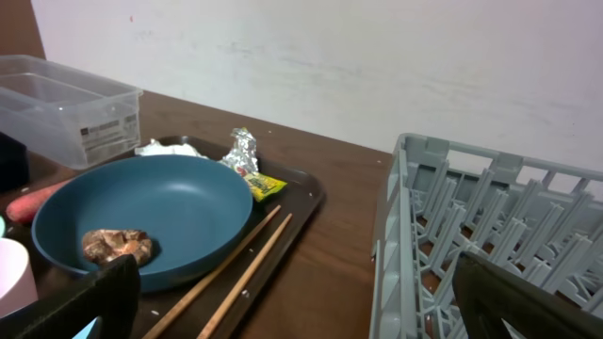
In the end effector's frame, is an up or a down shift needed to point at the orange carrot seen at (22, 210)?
down
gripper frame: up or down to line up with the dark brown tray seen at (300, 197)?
down
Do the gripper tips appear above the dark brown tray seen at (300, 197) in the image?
no
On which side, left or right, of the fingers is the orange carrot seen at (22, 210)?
left
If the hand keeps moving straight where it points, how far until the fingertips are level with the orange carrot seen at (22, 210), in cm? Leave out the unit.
19.5
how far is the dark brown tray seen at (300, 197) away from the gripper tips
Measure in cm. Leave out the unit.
34.4
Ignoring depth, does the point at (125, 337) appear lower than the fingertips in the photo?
yes
